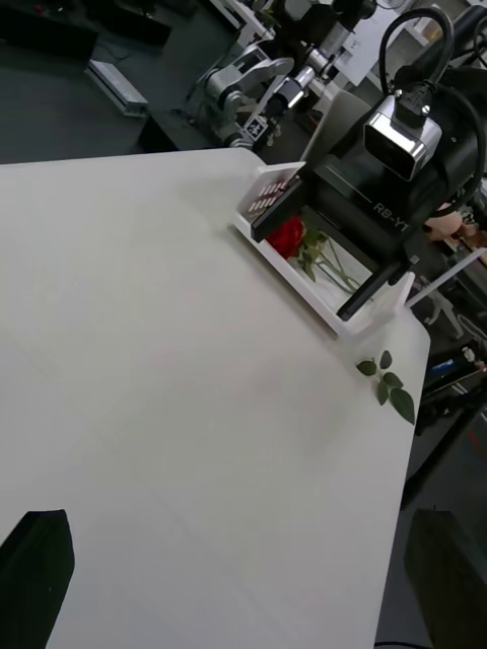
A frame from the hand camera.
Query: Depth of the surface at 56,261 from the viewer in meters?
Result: 0.483 m.
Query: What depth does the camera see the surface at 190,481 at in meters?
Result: 0.414 m.
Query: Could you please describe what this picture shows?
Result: A robotic gripper is positioned over a white bin holding a red flower on a pale tabletop, with a leafy sprig lying nearby and other equipment in the background.
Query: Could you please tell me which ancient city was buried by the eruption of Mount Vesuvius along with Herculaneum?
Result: Pompeii was buried along with Herculaneum when Mount Vesuvius erupted in AD 79.
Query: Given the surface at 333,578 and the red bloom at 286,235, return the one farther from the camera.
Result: The red bloom at 286,235.
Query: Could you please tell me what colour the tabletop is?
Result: White or off-white.
